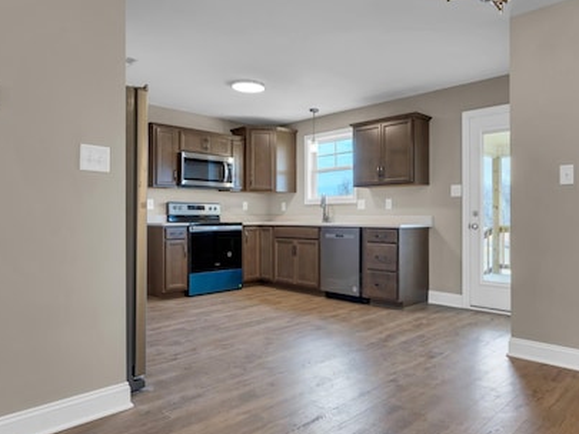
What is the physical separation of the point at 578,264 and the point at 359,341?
1.56 m

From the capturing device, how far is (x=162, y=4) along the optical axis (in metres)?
2.99

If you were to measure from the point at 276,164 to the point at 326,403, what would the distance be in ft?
14.1

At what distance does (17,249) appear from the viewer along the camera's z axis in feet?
6.53

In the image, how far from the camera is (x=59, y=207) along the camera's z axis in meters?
2.09

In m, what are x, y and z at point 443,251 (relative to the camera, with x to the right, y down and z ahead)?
(1.65, 0.37, 4.44)

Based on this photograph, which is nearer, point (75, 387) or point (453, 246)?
point (75, 387)

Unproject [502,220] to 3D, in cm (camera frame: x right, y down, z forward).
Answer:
(208, 3, 400)

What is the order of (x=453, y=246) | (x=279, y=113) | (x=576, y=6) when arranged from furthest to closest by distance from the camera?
1. (x=279, y=113)
2. (x=453, y=246)
3. (x=576, y=6)

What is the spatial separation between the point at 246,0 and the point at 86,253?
1801mm

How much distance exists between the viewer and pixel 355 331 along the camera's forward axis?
11.3 ft

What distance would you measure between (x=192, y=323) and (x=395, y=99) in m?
3.23

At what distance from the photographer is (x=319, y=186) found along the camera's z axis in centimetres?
603

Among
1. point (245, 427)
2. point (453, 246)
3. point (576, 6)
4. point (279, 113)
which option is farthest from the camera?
point (279, 113)

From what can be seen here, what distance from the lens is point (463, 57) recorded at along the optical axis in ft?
11.8

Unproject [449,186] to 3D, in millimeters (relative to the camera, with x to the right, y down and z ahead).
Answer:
(1694, -324, 4404)

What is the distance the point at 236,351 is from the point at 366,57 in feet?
8.45

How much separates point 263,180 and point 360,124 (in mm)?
1706

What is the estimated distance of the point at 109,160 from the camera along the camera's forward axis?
7.34 ft

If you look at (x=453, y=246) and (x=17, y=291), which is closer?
(x=17, y=291)

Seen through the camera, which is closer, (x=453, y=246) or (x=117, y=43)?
(x=117, y=43)

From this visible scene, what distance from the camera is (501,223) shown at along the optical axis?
4010 millimetres

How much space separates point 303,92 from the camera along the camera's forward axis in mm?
4797
